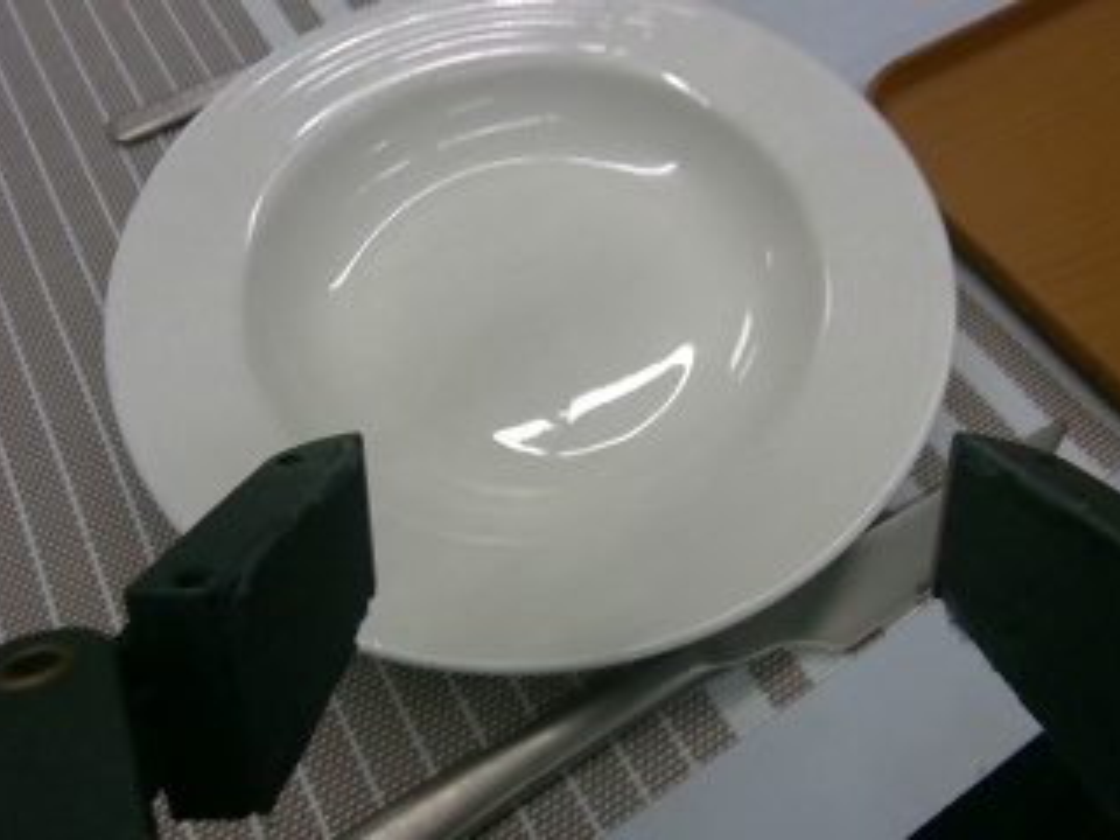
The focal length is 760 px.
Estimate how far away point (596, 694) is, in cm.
18.0
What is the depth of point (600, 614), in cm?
15.9
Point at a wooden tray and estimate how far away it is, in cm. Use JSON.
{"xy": [1114, 124], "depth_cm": 26.4}
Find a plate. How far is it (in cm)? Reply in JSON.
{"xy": [537, 239], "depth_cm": 23.5}
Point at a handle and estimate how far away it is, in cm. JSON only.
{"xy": [449, 806], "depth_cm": 16.9}
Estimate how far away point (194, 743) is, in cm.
6.5
